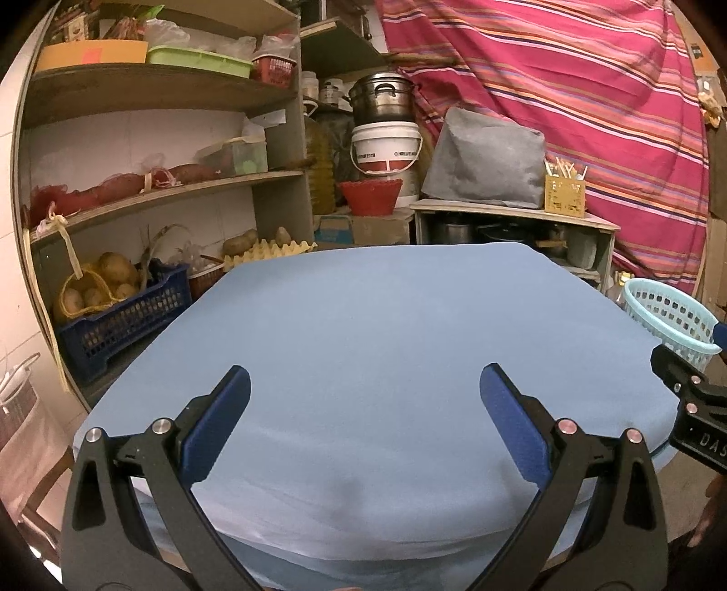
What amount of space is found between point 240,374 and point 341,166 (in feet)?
4.154

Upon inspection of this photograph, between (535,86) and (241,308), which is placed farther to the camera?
(535,86)

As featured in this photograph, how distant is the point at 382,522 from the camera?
12.8 centimetres

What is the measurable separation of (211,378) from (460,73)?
4.734 ft

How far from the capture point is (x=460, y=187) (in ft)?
3.320

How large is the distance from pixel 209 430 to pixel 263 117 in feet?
3.541

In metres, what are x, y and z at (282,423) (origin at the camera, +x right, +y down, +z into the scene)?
(-0.069, 0.113, 0.211)

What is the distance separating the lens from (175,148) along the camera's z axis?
25.34 inches

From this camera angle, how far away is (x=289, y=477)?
0.162 meters

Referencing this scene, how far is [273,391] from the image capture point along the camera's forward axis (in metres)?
0.248

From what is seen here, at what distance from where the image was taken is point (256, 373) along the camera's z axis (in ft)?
0.901

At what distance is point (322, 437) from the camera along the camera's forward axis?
0.647 feet

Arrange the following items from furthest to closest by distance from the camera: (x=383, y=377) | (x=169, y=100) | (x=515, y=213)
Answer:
(x=515, y=213) → (x=169, y=100) → (x=383, y=377)

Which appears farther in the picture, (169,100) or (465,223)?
(465,223)

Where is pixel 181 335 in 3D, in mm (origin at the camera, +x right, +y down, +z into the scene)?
(-273, 69, 352)

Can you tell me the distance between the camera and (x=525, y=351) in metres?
0.264

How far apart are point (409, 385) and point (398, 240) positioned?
0.677 m
